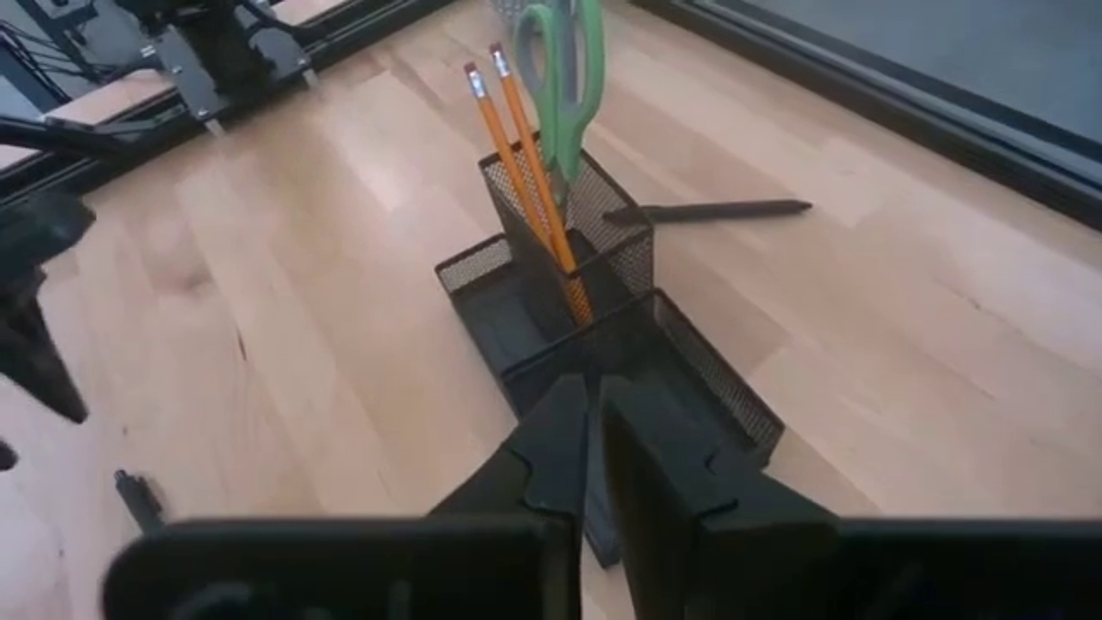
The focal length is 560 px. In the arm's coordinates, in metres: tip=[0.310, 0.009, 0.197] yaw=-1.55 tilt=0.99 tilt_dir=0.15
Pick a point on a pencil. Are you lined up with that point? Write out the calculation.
Pencil: at (582, 309)
Going straight down, the gripper lands at: (652, 585)
Error right in the image ≈ -0.022 m
Error up in the image ≈ 0.131 m
Image right, in the arm's axes = (cos(yaw), sin(yaw)) = (cos(-1.55), sin(-1.55)) = (0.021, -1.000)
Image up, in the arm's axes = (-sin(yaw), cos(yaw)) = (1.000, 0.021)
Move = error right · image right + error up · image up = -0.022 · (0.021, -1.000) + 0.131 · (1.000, 0.021) = (0.131, 0.025) m
New position = tip + move = (0.310, 0.009) + (0.131, 0.025) = (0.441, 0.034) m
Length of the move = √(0.131² + 0.025²) = 0.133 m
Lined up (within 0.02 m)? 0.133 ≥ 0.02, so no
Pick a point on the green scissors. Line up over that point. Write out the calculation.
Green scissors: at (569, 111)
Going straight down, the gripper lands at: (652, 585)
Error right in the image ≈ -0.017 m
Error up in the image ≈ 0.222 m
Image right, in the arm's axes = (cos(yaw), sin(yaw)) = (cos(-1.55), sin(-1.55)) = (0.021, -1.000)
Image up, in the arm's axes = (-sin(yaw), cos(yaw)) = (1.000, 0.021)
Move = error right · image right + error up · image up = -0.017 · (0.021, -1.000) + 0.222 · (1.000, 0.021) = (0.222, 0.022) m
New position = tip + move = (0.310, 0.009) + (0.222, 0.022) = (0.532, 0.031) m
Length of the move = √(0.222² + 0.022²) = 0.223 m
Lined up before the move (within 0.02 m)? 0.223 ≥ 0.02, so no
